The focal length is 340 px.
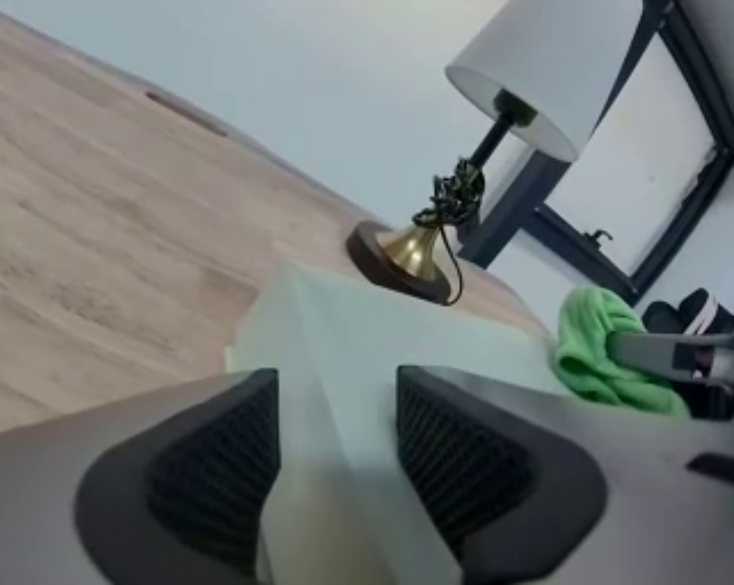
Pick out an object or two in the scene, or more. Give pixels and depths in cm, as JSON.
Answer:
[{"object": "board", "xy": [341, 330], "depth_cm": 14.1}]

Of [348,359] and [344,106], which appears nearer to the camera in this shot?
[348,359]

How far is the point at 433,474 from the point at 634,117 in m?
1.27

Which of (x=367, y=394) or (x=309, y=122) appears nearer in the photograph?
(x=367, y=394)

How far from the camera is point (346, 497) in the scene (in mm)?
108

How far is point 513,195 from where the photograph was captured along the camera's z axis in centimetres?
92.2

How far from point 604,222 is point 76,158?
139.7cm

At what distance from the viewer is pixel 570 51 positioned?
8.41 inches

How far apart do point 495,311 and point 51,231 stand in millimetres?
513

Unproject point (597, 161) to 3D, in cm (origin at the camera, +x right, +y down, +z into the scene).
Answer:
(74.1, -37.7, 93.4)

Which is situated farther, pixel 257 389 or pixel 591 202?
pixel 591 202

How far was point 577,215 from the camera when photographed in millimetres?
1046

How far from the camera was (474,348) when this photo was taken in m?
0.18

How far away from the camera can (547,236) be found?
103.3cm

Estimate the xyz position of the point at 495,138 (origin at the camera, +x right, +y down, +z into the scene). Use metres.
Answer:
(0.130, -0.147, 0.308)

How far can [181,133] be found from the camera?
31.9cm

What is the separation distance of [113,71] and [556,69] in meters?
0.51

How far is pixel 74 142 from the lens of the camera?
0.19 meters
